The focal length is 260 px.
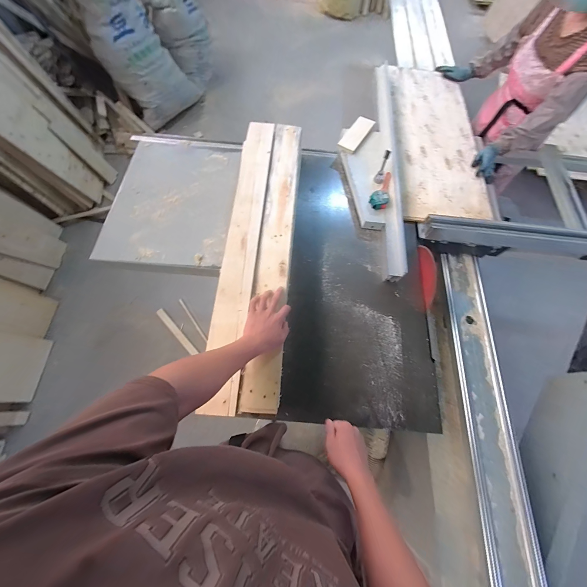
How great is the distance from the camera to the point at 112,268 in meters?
1.092

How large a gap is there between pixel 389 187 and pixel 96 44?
1411 mm

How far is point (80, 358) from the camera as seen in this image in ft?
3.712

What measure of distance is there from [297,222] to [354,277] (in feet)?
0.886

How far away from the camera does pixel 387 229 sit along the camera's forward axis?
880 millimetres

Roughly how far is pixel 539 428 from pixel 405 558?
1313 mm

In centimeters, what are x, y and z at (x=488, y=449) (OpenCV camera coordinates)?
(59.3, 47.5, 78.9)

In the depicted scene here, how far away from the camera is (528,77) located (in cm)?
96.9

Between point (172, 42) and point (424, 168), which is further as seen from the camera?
point (172, 42)

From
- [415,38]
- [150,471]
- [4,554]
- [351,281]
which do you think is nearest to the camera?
[4,554]

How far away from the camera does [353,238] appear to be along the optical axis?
3.021ft

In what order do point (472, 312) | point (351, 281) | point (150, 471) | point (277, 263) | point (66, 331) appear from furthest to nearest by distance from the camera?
1. point (66, 331)
2. point (472, 312)
3. point (351, 281)
4. point (277, 263)
5. point (150, 471)

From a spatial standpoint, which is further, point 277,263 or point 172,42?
point 172,42

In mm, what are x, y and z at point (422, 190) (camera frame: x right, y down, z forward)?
(504, -403, 1012)

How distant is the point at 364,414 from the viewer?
0.706 meters

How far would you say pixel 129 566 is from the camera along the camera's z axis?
0.166 m

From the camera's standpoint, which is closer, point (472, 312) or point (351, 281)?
point (351, 281)

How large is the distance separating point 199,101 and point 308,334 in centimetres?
180.2

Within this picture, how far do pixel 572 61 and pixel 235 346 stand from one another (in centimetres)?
143.1

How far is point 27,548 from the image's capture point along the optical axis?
14.5 centimetres

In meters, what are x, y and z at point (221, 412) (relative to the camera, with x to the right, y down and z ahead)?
(-0.153, 0.251, 0.548)

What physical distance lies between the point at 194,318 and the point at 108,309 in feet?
1.207

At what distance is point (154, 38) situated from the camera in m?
1.310
